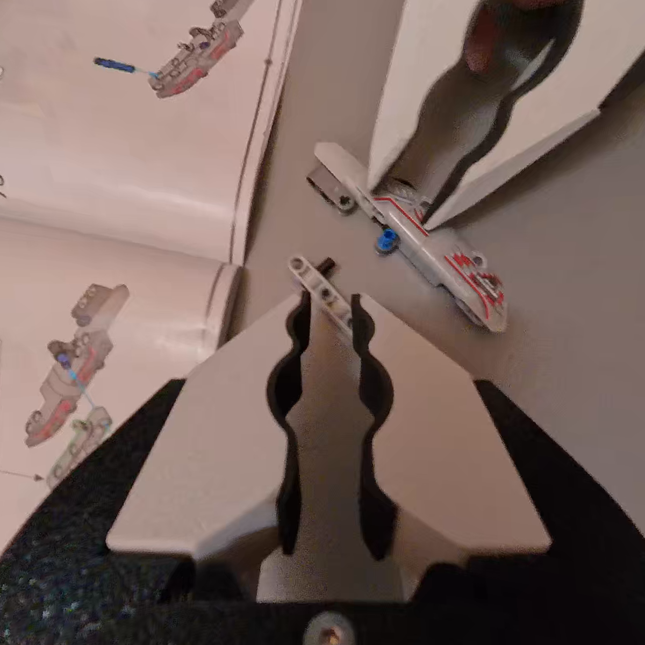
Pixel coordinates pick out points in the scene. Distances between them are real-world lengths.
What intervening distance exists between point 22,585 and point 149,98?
18.3 cm

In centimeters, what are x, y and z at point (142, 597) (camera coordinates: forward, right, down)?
(5.6, -2.4, 3.7)

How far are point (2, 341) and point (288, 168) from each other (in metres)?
0.13

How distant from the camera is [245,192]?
177mm

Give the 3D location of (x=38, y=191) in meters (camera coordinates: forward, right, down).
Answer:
(0.175, -0.111, -0.051)

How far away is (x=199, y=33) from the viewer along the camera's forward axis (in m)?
0.20

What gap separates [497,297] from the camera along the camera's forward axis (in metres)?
0.17

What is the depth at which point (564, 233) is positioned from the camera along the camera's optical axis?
0.19 metres

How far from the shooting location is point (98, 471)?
0.245 feet

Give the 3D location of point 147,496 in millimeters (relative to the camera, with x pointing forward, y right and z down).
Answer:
(70, -28, 29)

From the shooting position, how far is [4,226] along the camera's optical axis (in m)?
0.17

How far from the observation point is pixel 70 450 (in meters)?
0.16

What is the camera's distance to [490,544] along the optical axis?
0.06 meters

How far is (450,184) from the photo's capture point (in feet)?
0.53
